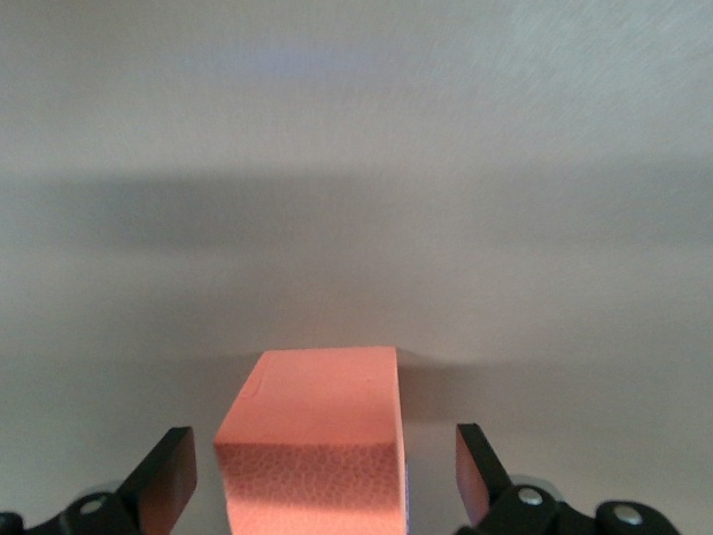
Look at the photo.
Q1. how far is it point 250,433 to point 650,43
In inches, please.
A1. ~7.2 in

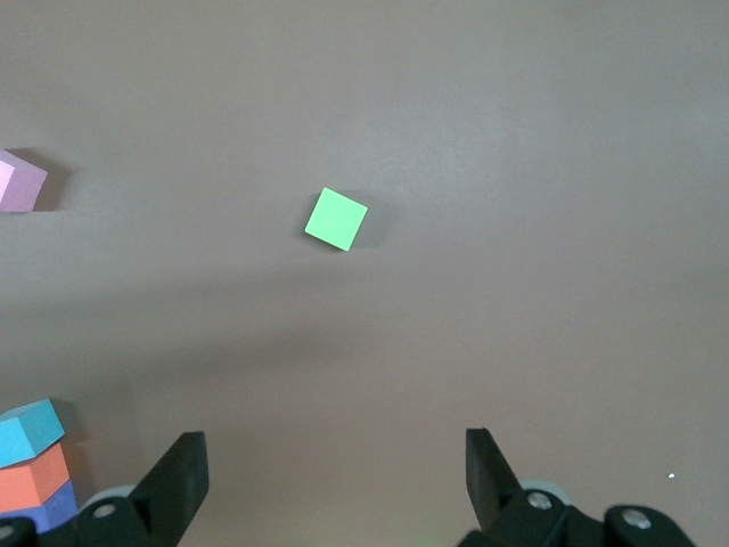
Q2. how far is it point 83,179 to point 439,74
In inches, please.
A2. ~19.5 in

